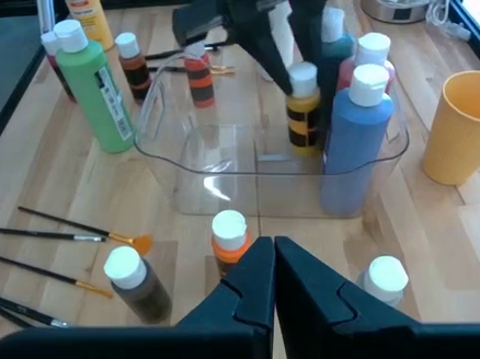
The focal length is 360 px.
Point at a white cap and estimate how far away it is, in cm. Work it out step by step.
Position in the image: (124, 266)
Edge pixels: (110, 252), (140, 283)
Apparent span = sqrt((140 - 110)^2 + (283 - 252)^2) = 43 px
True span ≈ 3.2 cm
Distance = focal length * true span / apparent span = 360 * 3.2 / 43 = 26.8 cm
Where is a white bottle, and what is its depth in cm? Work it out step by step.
Position in the image: (383, 279)
Edge pixels: (368, 268), (403, 288)
Apparent span = sqrt((403 - 368)^2 + (288 - 268)^2) = 40 px
True span ≈ 2.6 cm
Distance = focal length * true span / apparent span = 360 * 2.6 / 40 = 23.4 cm
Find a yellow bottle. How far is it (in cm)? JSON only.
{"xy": [90, 20], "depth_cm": 58.5}
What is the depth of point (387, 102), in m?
0.28
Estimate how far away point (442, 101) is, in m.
0.35
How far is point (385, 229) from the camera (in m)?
0.38
